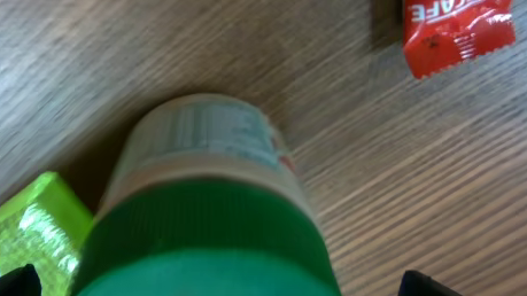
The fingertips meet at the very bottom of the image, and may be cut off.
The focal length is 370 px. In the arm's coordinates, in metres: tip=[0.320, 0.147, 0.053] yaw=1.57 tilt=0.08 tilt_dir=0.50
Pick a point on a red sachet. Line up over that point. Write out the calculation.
Red sachet: at (457, 17)
Going straight down, the gripper lands at: (212, 156)
Gap right in the image ≈ 0.078 m
Gap up in the image ≈ 0.058 m
Image right, in the arm's axes = (cos(yaw), sin(yaw)) = (cos(1.57), sin(1.57)) = (0.001, 1.000)
Image up, in the arm's axes = (-sin(yaw), cos(yaw)) = (-1.000, 0.001)
Move = gap right × image right + gap up × image up = 0.078 × (0.001, 1.000) + 0.058 × (-1.000, 0.001) = (-0.058, 0.078) m
Target = tip + move = (0.320, 0.147) + (-0.058, 0.078) = (0.262, 0.225) m
Distance to move = √((-0.058)² + 0.078²) = 0.097 m
Lined up before the move (within 0.02 m)? 0.097 ≥ 0.02, so no
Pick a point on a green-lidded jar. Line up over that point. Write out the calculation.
Green-lidded jar: at (204, 282)
Going straight down, the gripper lands at: (212, 156)
Gap right in the image ≈ -0.002 m
Gap up in the image ≈ 0.020 m (as if seen from straight overhead; perspective puts the point's pixel below the landing spot)
Image right, in the arm's axes = (cos(yaw), sin(yaw)) = (cos(1.57), sin(1.57)) = (0.001, 1.000)
Image up, in the arm's axes = (-sin(yaw), cos(yaw)) = (-1.000, 0.001)
Move = gap right × image right + gap up × image up = -0.002 × (0.001, 1.000) + 0.020 × (-1.000, 0.001) = (-0.020, -0.002) m
Target = tip + move = (0.320, 0.147) + (-0.020, -0.002) = (0.300, 0.145) m
Distance to move = √((-0.020)² + (-0.002)²) = 0.02010 m
Lined up before the move (within 0.02 m)? 0.02010 ≥ 0.02, so no
